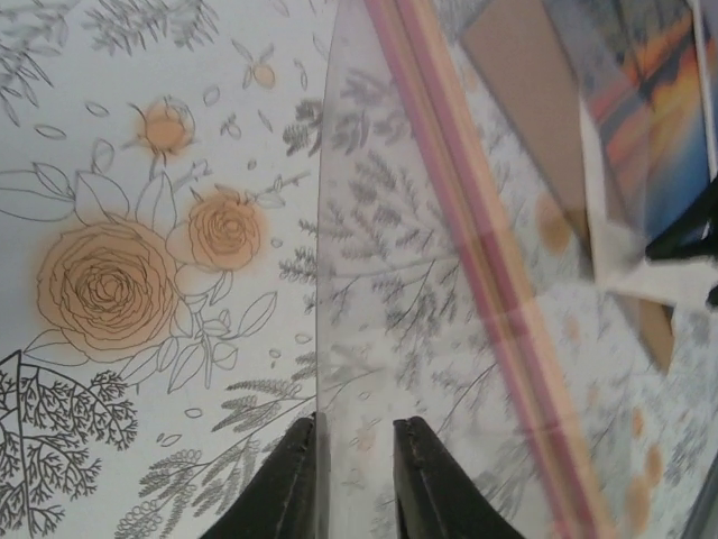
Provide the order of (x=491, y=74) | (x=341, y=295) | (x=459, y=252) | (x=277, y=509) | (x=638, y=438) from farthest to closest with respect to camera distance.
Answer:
(x=638, y=438), (x=491, y=74), (x=459, y=252), (x=341, y=295), (x=277, y=509)

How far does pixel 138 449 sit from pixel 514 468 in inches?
7.49

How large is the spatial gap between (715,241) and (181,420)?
380 mm

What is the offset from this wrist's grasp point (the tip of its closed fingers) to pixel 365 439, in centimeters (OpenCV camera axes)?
(0.2, 3.4, 10.0)

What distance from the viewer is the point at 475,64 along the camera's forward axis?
0.903 feet

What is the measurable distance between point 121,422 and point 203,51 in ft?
0.418

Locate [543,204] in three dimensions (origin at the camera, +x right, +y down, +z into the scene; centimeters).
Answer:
(11.5, -4.0, 30.5)

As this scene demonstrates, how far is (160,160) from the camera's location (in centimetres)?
15.7

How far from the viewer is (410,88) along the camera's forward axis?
231 millimetres

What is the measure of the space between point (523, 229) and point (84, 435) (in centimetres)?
24.2

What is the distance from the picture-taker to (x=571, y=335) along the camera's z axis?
30.6 centimetres

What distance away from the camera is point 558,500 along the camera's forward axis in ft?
0.876

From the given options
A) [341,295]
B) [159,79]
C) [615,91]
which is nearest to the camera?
[159,79]

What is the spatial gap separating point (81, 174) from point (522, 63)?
0.266 m

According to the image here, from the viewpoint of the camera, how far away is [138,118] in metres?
0.154

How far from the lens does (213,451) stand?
0.156 m

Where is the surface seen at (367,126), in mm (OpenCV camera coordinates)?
(4, -64, 217)

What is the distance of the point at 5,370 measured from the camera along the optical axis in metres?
0.124

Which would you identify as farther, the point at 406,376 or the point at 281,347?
the point at 406,376

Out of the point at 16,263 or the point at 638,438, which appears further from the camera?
the point at 638,438

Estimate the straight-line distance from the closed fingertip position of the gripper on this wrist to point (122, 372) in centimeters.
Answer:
8.4

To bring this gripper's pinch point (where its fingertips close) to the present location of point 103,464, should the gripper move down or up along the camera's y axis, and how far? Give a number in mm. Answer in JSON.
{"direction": "down", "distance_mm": 21}

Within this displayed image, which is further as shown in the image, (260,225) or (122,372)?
(260,225)

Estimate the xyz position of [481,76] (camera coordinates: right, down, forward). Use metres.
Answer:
(0.070, -0.110, 0.278)

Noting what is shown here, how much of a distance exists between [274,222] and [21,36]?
93 millimetres

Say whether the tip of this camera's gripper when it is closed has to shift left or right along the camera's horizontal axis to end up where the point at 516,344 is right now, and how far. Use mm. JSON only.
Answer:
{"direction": "right", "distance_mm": 79}

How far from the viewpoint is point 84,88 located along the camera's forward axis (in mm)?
145
